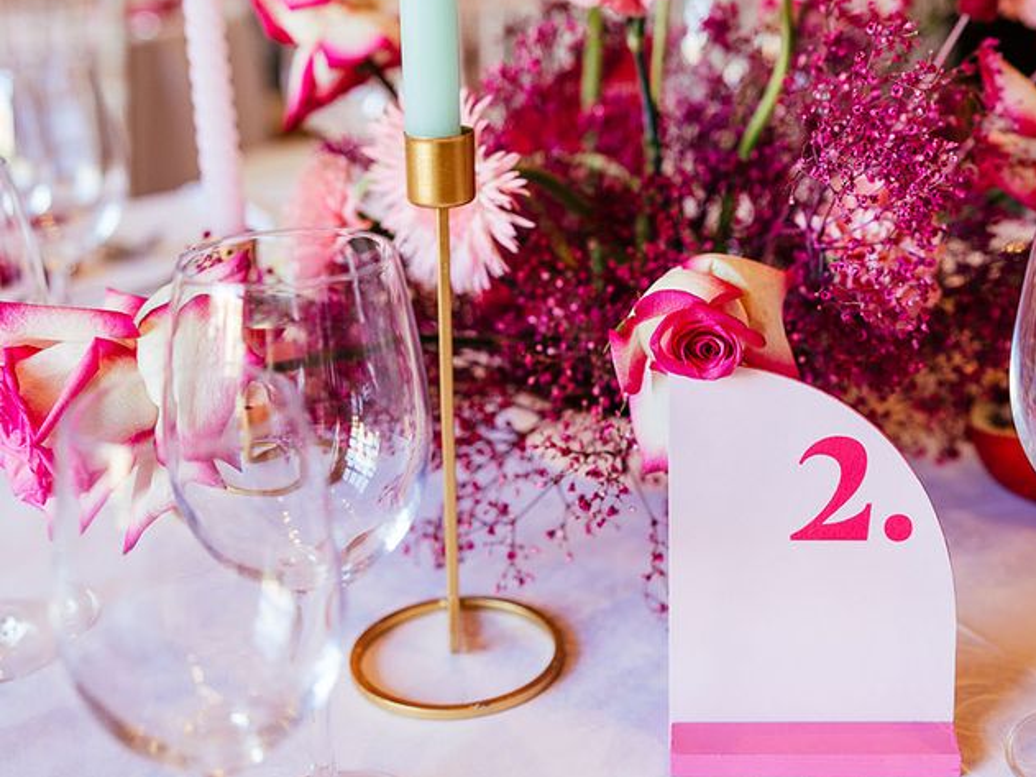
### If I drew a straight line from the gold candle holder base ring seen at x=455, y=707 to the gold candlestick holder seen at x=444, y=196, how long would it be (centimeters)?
about 18.9 cm

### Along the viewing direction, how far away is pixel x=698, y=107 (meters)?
about 0.909 m

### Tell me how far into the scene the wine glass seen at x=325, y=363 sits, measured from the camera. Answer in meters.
about 0.672 m

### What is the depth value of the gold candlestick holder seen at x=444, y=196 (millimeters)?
about 742 mm

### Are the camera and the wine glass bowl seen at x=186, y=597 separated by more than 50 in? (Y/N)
N

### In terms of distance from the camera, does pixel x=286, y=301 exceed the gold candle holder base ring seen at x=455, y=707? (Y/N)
N

